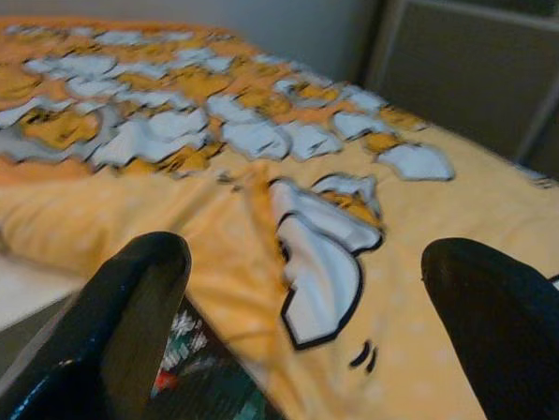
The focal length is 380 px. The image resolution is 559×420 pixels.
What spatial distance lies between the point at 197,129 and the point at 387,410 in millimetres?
461

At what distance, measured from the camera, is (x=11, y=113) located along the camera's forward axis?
52.9 cm

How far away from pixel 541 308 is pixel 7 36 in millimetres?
1085

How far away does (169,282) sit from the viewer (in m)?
0.086

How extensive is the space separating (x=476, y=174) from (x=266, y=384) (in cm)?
48.8

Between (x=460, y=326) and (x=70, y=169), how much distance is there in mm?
456

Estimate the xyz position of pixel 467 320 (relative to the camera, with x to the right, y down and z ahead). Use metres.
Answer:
(0.042, 0.025, 0.084)

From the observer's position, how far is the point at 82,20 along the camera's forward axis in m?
1.006

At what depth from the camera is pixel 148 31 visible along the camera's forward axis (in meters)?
1.055

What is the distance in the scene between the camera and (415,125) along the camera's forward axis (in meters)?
0.753

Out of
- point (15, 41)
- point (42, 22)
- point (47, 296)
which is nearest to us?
point (47, 296)

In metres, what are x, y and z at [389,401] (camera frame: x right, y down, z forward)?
(0.070, 0.122, 0.239)

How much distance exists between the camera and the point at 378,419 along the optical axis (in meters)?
0.232

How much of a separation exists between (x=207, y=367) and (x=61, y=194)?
197mm

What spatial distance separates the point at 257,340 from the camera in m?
0.272

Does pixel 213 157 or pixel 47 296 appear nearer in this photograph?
pixel 47 296

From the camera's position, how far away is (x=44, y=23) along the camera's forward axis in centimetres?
94.2

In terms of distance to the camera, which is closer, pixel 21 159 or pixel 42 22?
pixel 21 159

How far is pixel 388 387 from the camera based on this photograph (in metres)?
0.244

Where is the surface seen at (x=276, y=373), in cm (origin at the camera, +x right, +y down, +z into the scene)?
(-0.2, 11.0, 25.2)

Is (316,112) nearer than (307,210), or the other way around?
(307,210)

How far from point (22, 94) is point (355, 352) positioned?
0.632 metres

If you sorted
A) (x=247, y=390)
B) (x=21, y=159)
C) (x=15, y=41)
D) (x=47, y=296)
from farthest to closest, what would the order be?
1. (x=15, y=41)
2. (x=21, y=159)
3. (x=47, y=296)
4. (x=247, y=390)
